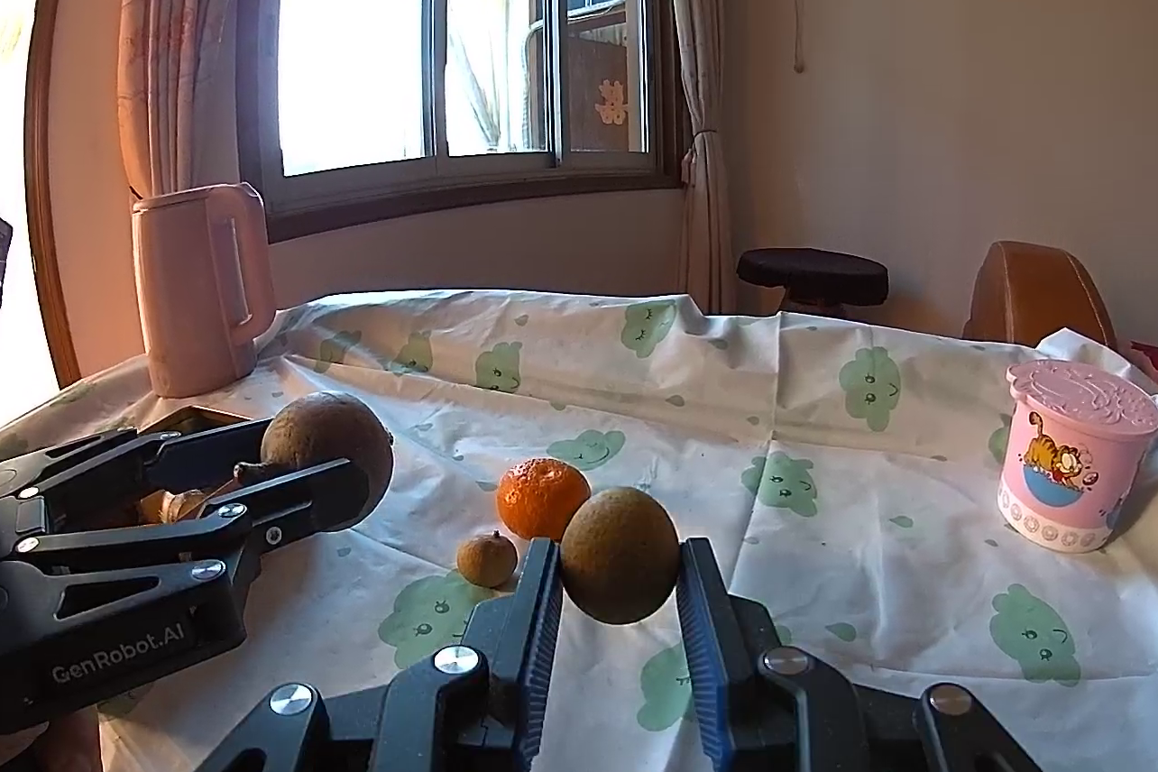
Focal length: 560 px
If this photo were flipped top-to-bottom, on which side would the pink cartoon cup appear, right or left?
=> right
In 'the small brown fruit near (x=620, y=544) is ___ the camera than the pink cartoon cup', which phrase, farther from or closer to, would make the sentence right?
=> closer to
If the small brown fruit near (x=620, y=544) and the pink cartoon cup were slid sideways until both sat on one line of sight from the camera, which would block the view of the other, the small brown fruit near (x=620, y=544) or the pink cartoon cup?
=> the small brown fruit
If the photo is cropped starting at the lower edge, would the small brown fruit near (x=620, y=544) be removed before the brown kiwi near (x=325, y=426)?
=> yes
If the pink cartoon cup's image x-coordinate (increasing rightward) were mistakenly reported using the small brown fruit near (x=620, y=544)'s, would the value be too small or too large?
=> too small
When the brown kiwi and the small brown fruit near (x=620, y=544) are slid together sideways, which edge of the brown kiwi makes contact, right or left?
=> right
